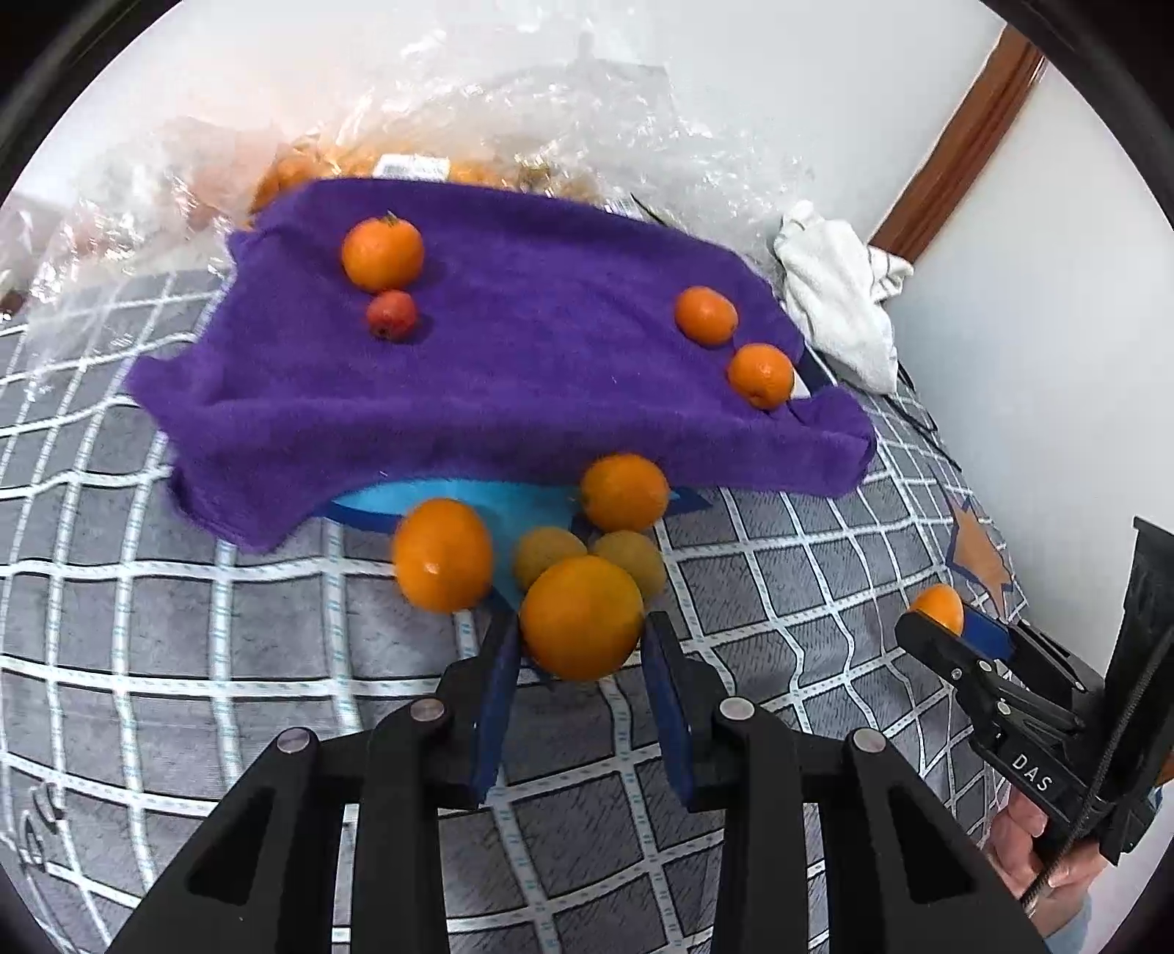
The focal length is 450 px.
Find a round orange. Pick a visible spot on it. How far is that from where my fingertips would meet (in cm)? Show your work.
Where the fingertips would meet: pixel (579, 626), depth ≈ 13.1 cm
Round orange: pixel (580, 617), depth ≈ 10.6 cm
Forward = object depth - fingertip depth = 10.6 - 13.1 = -2.5 cm
Right of the fingertips ≈ 0.0 cm
Down from the fingertips ≈ -0.9 cm
Straight-line distance = sqrt(forward^2 + right^2 + down^2) = sqrt((-2.5)^2 + 0.0^2 + (-0.9)^2) = 2.7 cm
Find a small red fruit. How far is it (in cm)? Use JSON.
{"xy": [391, 314], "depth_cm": 16.9}
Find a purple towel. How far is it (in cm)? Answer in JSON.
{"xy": [514, 368], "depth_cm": 20.0}
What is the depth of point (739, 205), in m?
0.369
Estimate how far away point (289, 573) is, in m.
0.123
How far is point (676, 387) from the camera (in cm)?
23.4
